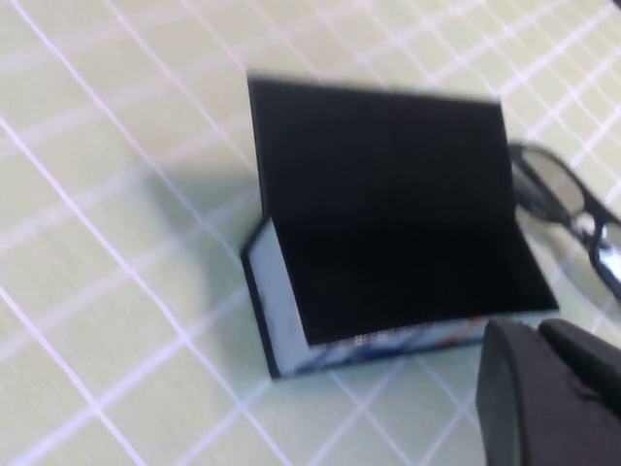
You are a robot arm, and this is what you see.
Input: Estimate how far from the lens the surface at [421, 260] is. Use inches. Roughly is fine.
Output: 12
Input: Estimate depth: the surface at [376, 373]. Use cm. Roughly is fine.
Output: 31
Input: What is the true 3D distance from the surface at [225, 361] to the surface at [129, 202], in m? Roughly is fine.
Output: 0.09
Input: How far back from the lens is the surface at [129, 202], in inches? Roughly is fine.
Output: 11
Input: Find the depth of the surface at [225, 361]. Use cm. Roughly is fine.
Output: 27
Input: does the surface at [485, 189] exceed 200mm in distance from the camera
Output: yes
